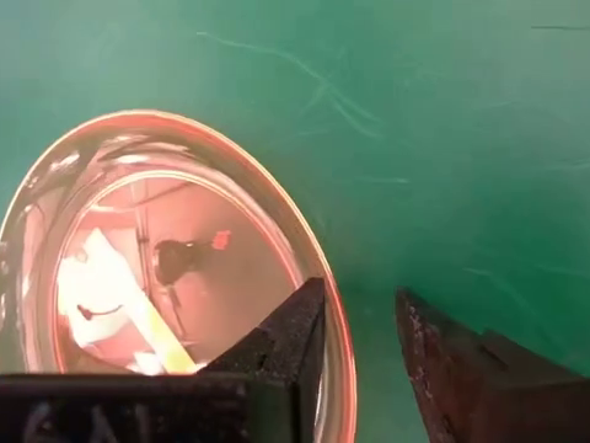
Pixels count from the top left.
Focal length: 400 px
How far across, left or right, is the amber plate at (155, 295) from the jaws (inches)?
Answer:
left: 2.5
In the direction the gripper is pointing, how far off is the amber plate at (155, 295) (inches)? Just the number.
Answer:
0.7
